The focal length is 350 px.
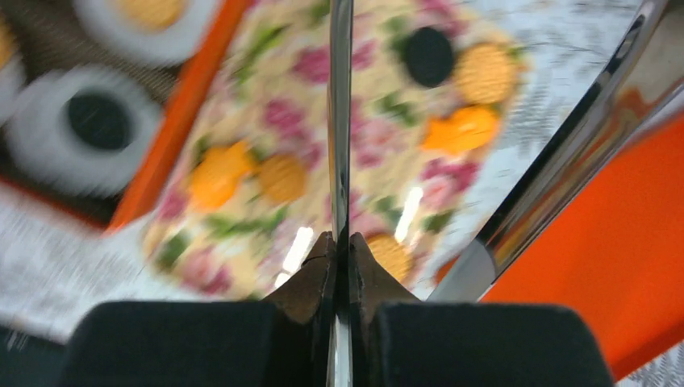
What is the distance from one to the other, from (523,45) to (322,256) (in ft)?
0.915

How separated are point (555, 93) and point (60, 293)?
1.486 ft

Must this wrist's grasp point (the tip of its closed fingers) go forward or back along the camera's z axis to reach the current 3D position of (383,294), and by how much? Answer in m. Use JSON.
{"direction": "back", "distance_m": 0.068}

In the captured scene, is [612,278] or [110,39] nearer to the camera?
[110,39]

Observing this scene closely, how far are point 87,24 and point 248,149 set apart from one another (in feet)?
0.452

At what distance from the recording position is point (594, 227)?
325mm

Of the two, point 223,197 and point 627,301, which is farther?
point 627,301

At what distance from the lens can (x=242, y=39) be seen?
26.1 cm

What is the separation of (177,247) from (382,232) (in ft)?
0.564

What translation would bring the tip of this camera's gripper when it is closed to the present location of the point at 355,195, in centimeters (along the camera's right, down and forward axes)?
(0.9, -2.0, 14.4)

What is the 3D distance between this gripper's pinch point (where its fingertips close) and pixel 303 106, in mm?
159

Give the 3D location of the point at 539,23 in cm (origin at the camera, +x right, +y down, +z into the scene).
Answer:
(16.2, -14.5, 28.9)

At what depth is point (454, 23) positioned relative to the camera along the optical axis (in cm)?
27.9

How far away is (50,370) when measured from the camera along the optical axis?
295 mm

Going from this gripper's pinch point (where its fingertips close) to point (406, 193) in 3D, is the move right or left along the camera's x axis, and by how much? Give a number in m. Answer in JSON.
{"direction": "right", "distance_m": 0.053}

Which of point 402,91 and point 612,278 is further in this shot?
point 612,278

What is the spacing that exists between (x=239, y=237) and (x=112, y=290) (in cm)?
11.7

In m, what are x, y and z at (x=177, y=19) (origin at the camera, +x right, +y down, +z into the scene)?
(-0.121, -0.128, 0.249)

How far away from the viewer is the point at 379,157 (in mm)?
290

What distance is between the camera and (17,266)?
0.915 ft

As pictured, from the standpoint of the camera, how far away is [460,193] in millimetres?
304

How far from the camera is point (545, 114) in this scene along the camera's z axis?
0.303 metres

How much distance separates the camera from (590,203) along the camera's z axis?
0.319 meters

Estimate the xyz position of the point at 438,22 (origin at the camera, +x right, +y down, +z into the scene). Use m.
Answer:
(0.074, -0.139, 0.276)

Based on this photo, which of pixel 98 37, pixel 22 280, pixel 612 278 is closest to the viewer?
pixel 98 37

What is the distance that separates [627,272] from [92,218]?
0.473m

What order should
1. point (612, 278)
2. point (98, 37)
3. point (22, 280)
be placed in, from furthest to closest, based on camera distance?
point (612, 278) > point (22, 280) > point (98, 37)
